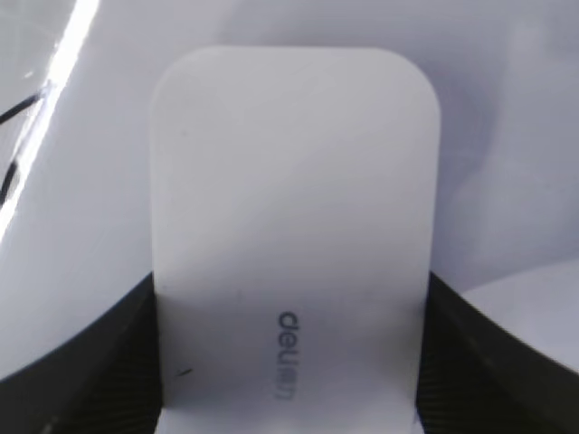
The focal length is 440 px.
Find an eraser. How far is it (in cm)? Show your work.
Position in the image: (294, 227)
Edges: (152, 240), (431, 240)
Apparent span = 431 - 152 = 279 px
Physical span ~ 6.0 cm
Depth = focal length * physical span / apparent span = 440 * 6.0 / 279 = 9.5 cm
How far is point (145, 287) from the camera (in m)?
0.10
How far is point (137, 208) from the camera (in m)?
0.15
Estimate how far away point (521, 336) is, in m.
0.14
